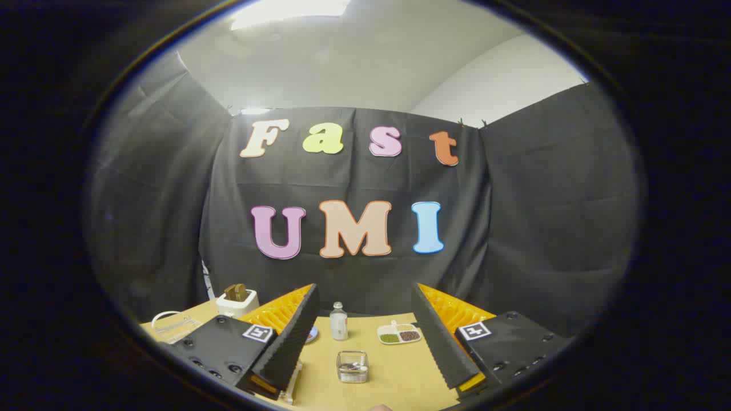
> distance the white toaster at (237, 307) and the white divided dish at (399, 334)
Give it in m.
0.608 m
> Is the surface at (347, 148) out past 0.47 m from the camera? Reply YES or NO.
YES
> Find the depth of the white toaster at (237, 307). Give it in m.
0.434 m
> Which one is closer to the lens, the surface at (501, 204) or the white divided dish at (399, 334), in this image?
the white divided dish at (399, 334)
